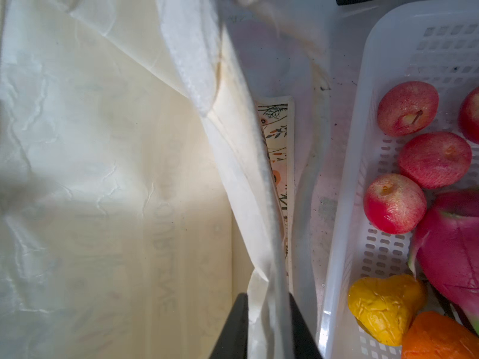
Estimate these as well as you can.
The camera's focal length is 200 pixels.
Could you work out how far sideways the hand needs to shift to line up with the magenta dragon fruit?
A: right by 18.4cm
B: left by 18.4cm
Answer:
A: right by 18.4cm
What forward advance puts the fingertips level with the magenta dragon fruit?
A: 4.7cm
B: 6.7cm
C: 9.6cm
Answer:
B: 6.7cm
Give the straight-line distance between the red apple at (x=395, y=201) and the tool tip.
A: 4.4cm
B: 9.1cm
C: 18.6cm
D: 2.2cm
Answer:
C: 18.6cm
